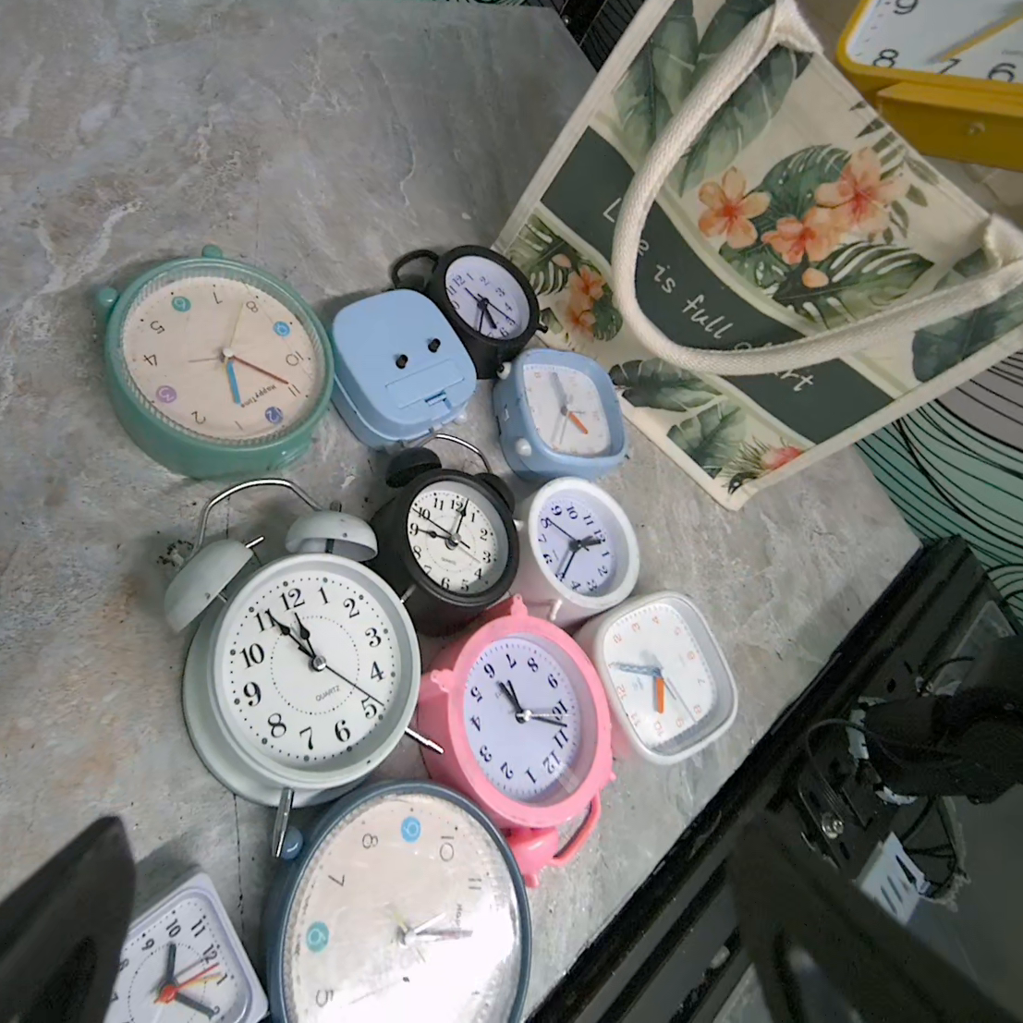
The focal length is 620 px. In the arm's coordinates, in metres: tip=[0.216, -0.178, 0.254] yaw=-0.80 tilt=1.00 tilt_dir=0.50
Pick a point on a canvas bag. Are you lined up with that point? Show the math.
Canvas bag: pixel (787, 274)
Spot straight below the gripper: (236, 826)
Gap right in the image ≈ 0.261 m
Gap up in the image ≈ 0.275 m
Image right, in the arm's axes = (cos(yaw), sin(yaw)) = (cos(-0.80), sin(-0.80)) = (0.697, -0.717)
Image up, in the arm's axes = (-sin(yaw), cos(yaw)) = (0.717, 0.697)
Move = gap right × image right + gap up × image up = 0.261 × (0.697, -0.717) + 0.275 × (0.717, 0.697) = (0.379, 0.005) m
New position = tip + move = (0.216, -0.178) + (0.379, 0.005) = (0.595, -0.173) m
Length of the move = √(0.379² + 0.005²) = 0.379 m
Lined up (within 0.02 m)? 0.379 ≥ 0.02, so no
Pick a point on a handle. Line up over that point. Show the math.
Handle: pixel (781, 27)
Spot straight below the gripper: (236, 826)
Gap right in the image ≈ 0.183 m
Gap up in the image ≈ 0.324 m
Image right, in the arm's axes = (cos(yaw), sin(yaw)) = (cos(-0.80), sin(-0.80)) = (0.697, -0.717)
Image up, in the arm's axes = (-sin(yaw), cos(yaw)) = (0.717, 0.697)
Move = gap right × image right + gap up × image up = 0.183 × (0.697, -0.717) + 0.324 × (0.717, 0.697) = (0.360, 0.095) m
New position = tip + move = (0.216, -0.178) + (0.360, 0.095) = (0.576, -0.083) m
Length of the move = √(0.360² + 0.095²) = 0.372 m
Lined up before moving (within 0.02 m)? 0.372 ≥ 0.02, so no
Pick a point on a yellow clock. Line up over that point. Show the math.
Yellow clock: pixel (1021, 50)
Spot straight below the gripper: (236, 826)
Gap right in the image ≈ 0.282 m
Gap up in the image ≈ 0.305 m
Image right, in the arm's axes = (cos(yaw), sin(yaw)) = (cos(-0.80), sin(-0.80)) = (0.697, -0.717)
Image up, in the arm's axes = (-sin(yaw), cos(yaw)) = (0.717, 0.697)
Move = gap right × image right + gap up × image up = 0.282 × (0.697, -0.717) + 0.305 × (0.717, 0.697) = (0.415, 0.010) m
New position = tip + move = (0.216, -0.178) + (0.415, 0.010) = (0.631, -0.168) m
Length of the move = √(0.415² + 0.010²) = 0.415 m
Lined up before moving (within 0.02 m)? 0.415 ≥ 0.02, so no
